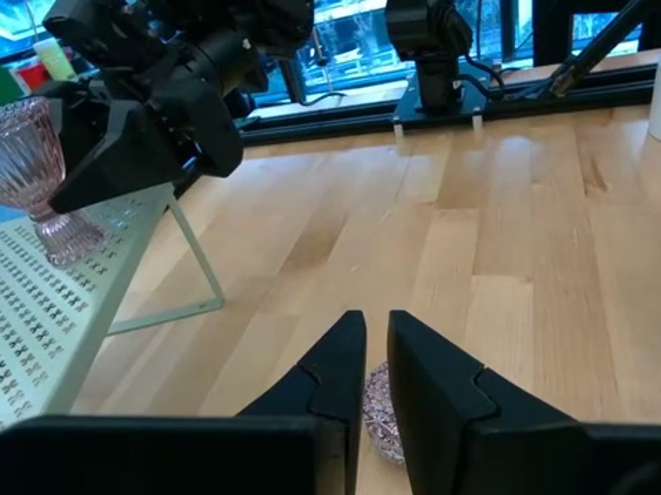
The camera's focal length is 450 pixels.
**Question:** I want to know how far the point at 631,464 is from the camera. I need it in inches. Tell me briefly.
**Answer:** Measured from the camera, the point at 631,464 is 1.4 inches away.

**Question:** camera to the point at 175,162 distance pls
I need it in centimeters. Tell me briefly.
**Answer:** The camera sees the point at 175,162 at a depth of 29.7 centimeters.

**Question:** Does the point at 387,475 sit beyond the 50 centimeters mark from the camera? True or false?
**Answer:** false

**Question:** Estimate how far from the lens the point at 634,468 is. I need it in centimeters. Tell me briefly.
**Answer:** The estimated depth of the point at 634,468 from the camera is 3.5 centimeters.

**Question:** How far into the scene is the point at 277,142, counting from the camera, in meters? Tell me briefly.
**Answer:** Measured from the camera, the point at 277,142 is 0.745 meters away.

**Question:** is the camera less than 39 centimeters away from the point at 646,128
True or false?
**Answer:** false

